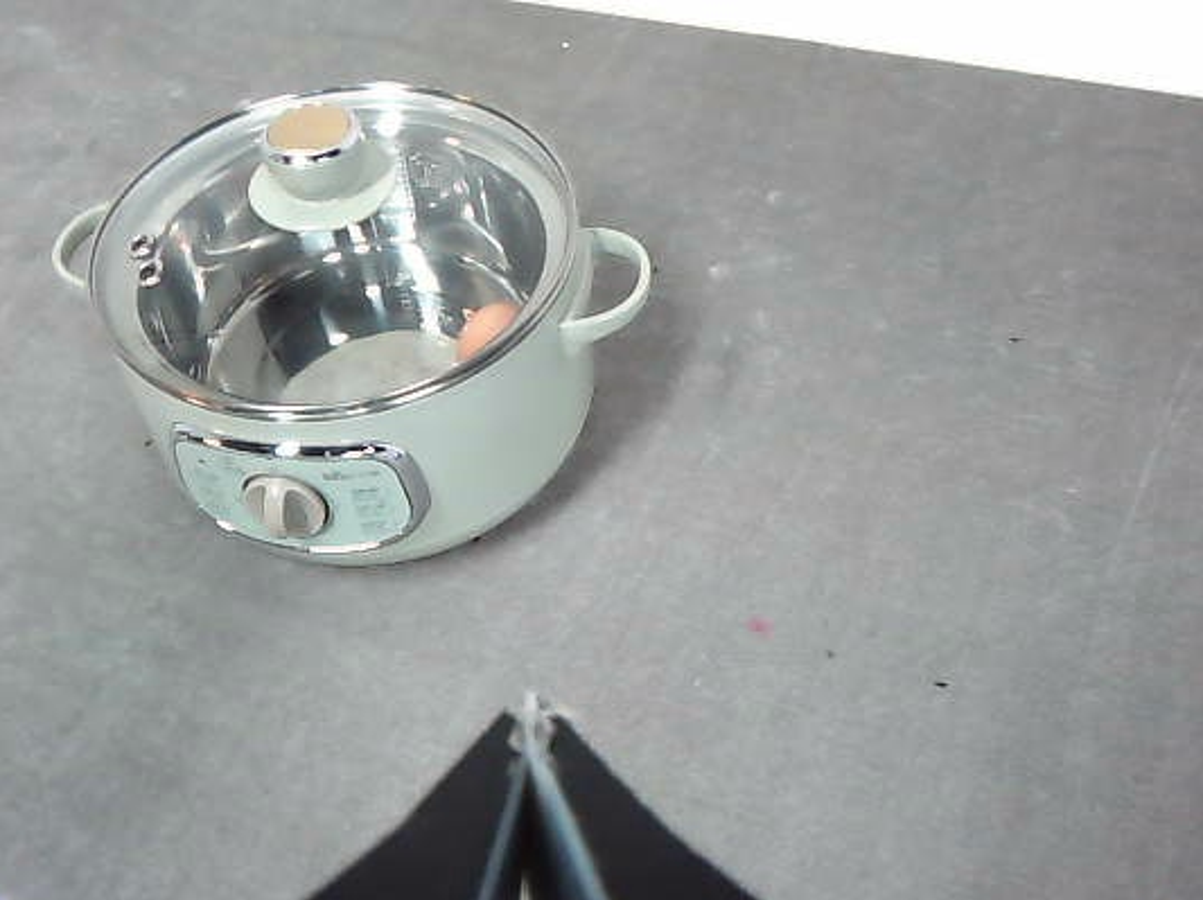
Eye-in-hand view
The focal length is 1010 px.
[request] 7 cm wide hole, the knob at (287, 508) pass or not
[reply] yes
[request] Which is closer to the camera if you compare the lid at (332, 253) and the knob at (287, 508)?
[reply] The knob.
